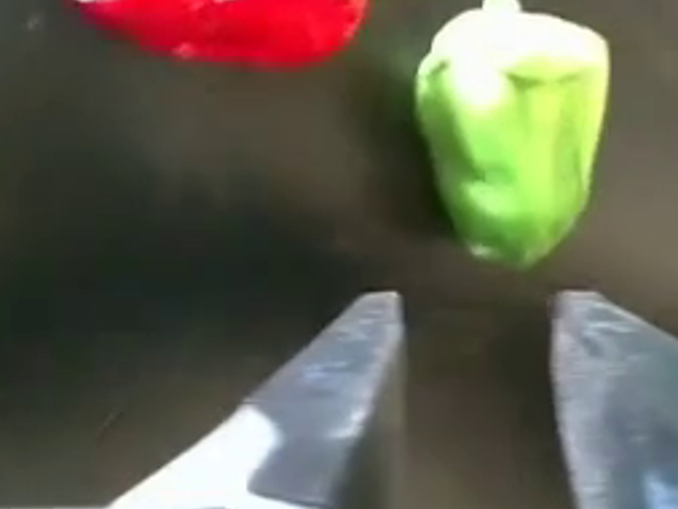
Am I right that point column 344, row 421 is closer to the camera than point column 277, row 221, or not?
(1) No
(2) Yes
2

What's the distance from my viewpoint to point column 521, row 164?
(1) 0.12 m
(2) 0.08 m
1

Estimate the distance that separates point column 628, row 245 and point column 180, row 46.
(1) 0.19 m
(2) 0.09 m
2

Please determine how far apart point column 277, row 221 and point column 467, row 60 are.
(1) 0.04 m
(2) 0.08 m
1

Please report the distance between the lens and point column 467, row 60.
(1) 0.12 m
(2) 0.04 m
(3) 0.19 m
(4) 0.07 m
1

